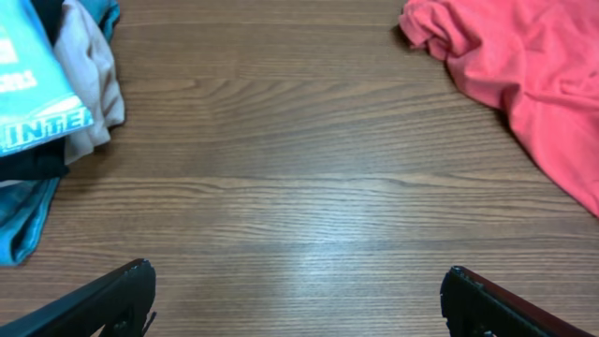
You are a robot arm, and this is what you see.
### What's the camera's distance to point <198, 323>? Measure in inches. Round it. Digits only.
11

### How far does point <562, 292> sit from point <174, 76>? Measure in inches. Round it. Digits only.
19

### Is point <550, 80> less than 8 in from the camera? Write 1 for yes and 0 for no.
0

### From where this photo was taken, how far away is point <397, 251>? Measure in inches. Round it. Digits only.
12

